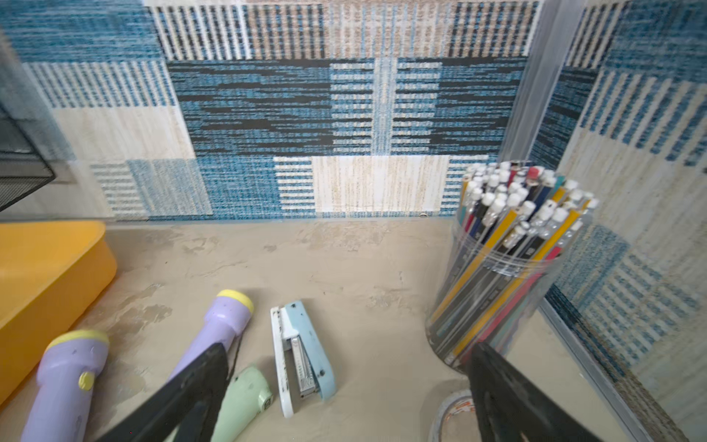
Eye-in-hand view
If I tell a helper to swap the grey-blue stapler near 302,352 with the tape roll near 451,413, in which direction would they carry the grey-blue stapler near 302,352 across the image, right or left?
Right
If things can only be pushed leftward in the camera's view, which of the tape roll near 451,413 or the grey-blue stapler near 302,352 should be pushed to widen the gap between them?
The grey-blue stapler
